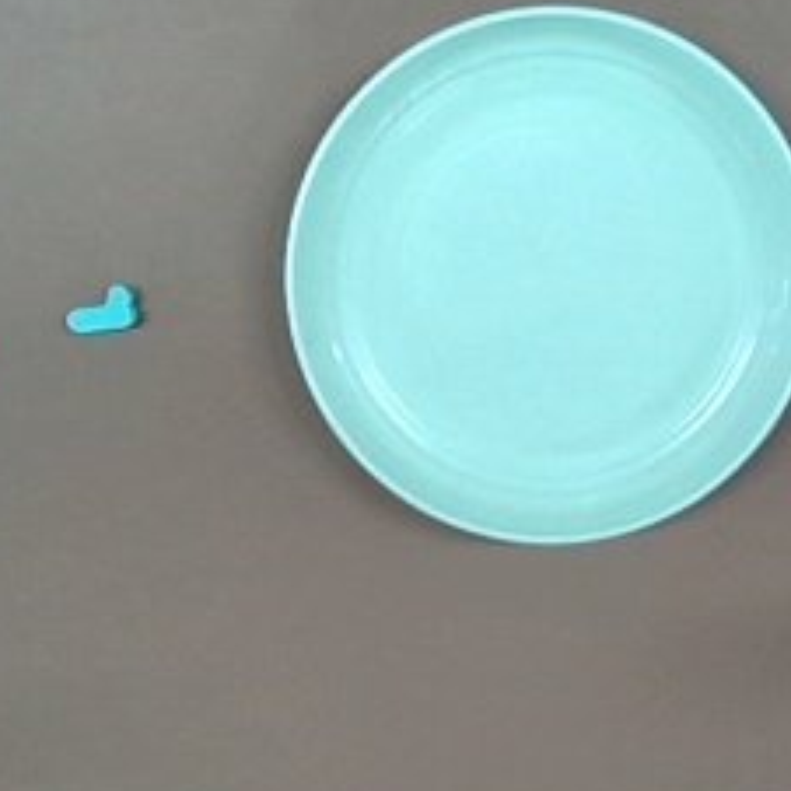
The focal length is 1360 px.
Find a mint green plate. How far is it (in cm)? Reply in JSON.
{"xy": [558, 225], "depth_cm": 51.7}
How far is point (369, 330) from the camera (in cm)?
52.5
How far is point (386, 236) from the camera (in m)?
0.516
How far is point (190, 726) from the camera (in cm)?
57.2
